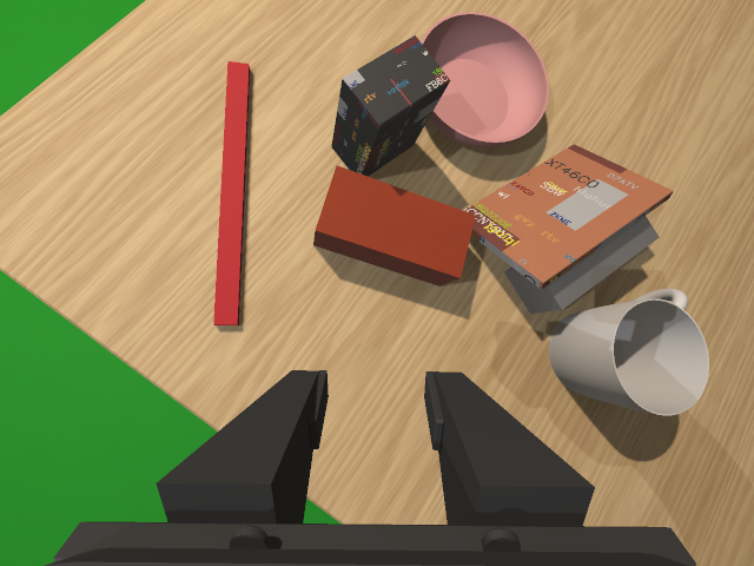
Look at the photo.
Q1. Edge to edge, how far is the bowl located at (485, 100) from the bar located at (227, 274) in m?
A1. 0.136 meters.

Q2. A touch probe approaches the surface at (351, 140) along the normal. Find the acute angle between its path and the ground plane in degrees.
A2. 0°.

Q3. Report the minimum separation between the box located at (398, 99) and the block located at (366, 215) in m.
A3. 0.013 meters.

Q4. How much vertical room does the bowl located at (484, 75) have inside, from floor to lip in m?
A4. 0.028 meters.

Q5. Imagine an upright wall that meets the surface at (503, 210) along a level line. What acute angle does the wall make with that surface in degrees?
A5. 55°.

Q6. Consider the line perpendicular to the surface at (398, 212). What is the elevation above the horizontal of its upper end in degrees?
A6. 90°.

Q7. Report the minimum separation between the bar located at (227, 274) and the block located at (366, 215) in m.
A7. 0.054 meters.

